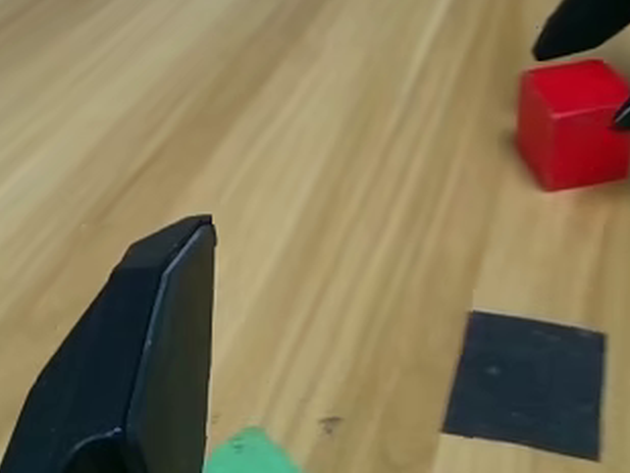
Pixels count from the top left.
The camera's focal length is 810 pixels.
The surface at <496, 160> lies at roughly 0.367 meters from the camera.
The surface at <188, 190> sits 0.369 meters from the camera.
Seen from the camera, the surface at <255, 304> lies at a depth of 0.308 meters.
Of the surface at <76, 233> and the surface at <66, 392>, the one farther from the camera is the surface at <76, 233>.
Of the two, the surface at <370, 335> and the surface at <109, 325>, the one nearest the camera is the surface at <109, 325>.
